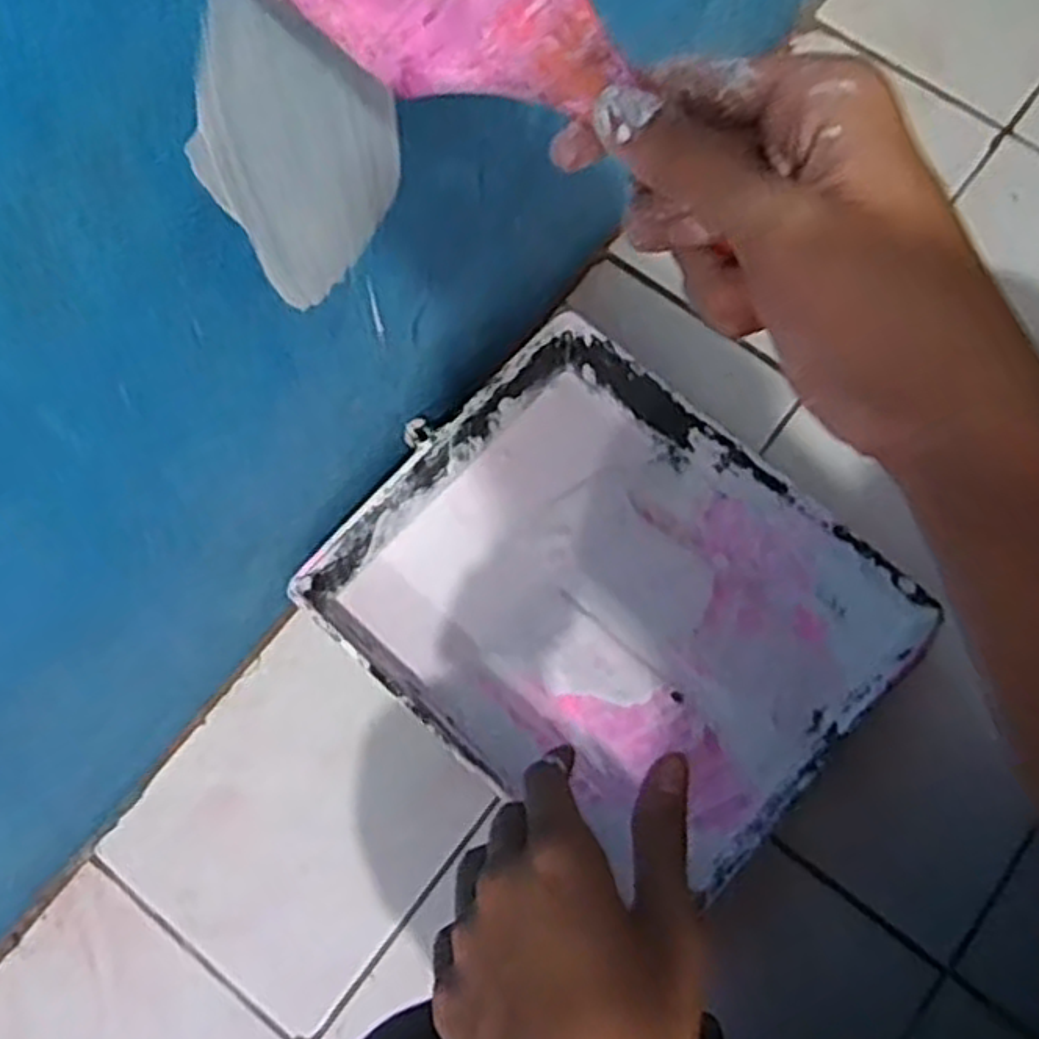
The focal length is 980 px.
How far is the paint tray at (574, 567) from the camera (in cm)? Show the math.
Edge pixels: (418, 439), (812, 780)
True size ≈ 36.1 cm
Size in pixels = √((812 − 418)² + (780 − 439)²) = 521 px
Depth = focal length × true size / size in pixels = 980 × 36.1 / 521 = 67.9 cm
